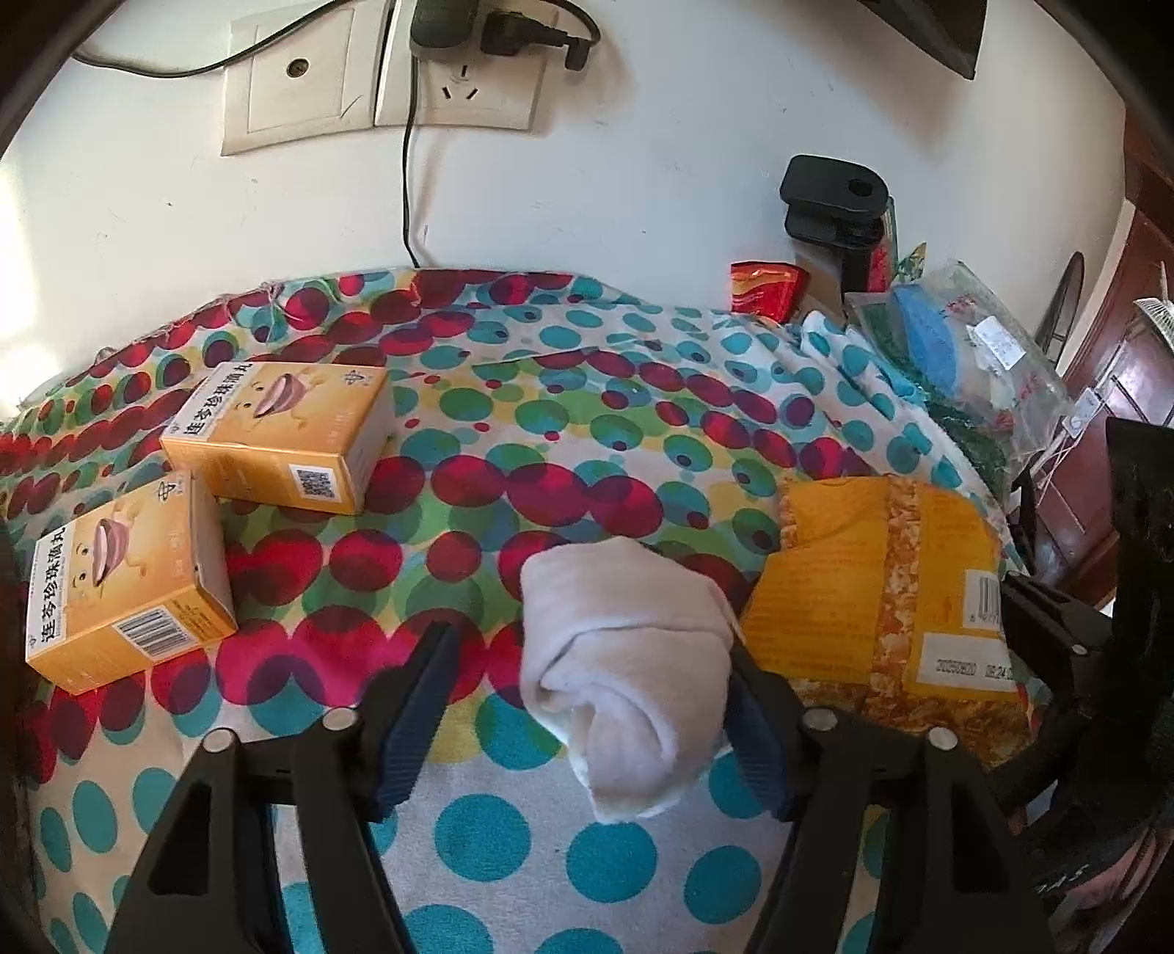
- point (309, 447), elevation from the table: 2.9 cm.
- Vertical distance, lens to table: 12.4 cm.
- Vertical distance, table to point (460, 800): 0.0 cm.
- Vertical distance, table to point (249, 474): 1.7 cm.
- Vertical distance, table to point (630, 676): 3.9 cm.
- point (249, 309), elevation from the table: 2.0 cm.
